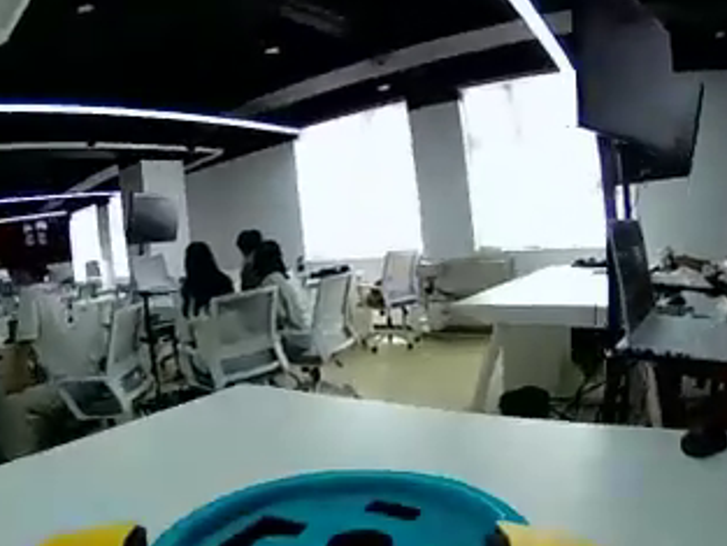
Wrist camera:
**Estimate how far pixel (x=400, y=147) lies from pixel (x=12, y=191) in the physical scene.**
Approx. 5.12 m.

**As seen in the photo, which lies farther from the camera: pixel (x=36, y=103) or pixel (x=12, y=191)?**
Pixel (x=12, y=191).

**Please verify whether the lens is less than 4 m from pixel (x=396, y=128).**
No.

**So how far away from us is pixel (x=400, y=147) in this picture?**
Approx. 5.32 m.

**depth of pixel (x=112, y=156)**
Approx. 5.56 m.

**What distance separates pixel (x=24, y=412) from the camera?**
Approx. 2.12 m.

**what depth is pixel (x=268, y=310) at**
Approx. 2.69 m.

